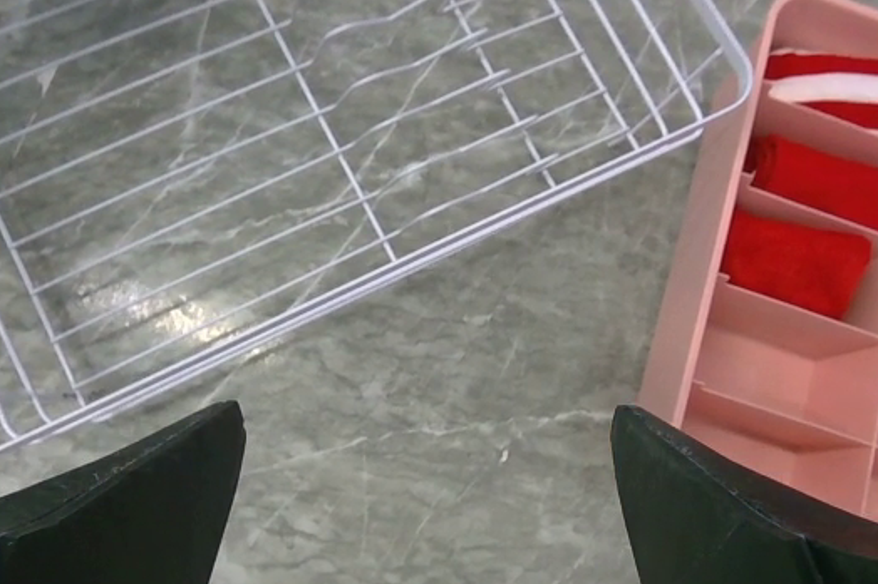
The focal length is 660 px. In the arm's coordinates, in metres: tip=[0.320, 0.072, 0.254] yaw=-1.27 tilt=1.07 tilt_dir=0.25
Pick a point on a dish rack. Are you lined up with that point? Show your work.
Dish rack: pixel (175, 148)
Going straight down, the gripper lands at: (404, 446)
Error right in the picture ≈ -0.145 m
Error up in the picture ≈ 0.181 m
Picture right, in the arm's axes = (cos(yaw), sin(yaw)) = (cos(-1.27), sin(-1.27)) = (0.296, -0.955)
Picture up, in the arm's axes = (-sin(yaw), cos(yaw)) = (0.955, 0.296)
Move = error right × picture right + error up × picture up = -0.145 × (0.296, -0.955) + 0.181 × (0.955, 0.296) = (0.130, 0.192) m
Goal = tip + move = (0.320, 0.072) + (0.130, 0.192) = (0.450, 0.264) m
Length of the move = √(0.130² + 0.192²) = 0.232 m
Lined up (within 0.02 m)? 0.232 ≥ 0.02, so no
